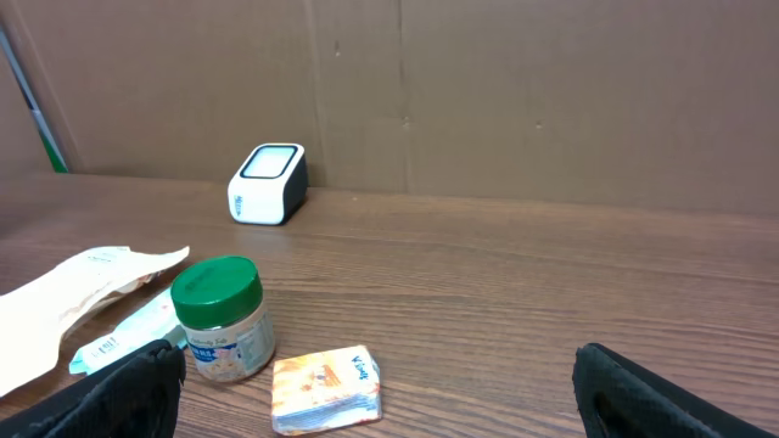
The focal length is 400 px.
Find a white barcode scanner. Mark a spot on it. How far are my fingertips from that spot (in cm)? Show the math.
Where the fingertips would meet: at (385, 362), depth ≈ 9.5 cm
White barcode scanner: at (269, 183), depth ≈ 55.8 cm
Forward = object depth − fingertip depth = 55.8 − 9.5 = 46.3 cm
Right of the fingertips ≈ -16.4 cm
Down from the fingertips ≈ -8.3 cm
Distance = √(forward² + right² + down²) = √(46.3² + (-16.4)² + (-8.3)²) = 49.8 cm
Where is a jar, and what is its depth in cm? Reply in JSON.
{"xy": [220, 305], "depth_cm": 28.7}
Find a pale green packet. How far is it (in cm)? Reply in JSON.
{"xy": [152, 324], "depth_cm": 35.6}
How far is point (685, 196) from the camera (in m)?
0.536
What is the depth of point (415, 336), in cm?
35.7
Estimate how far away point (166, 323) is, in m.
0.356
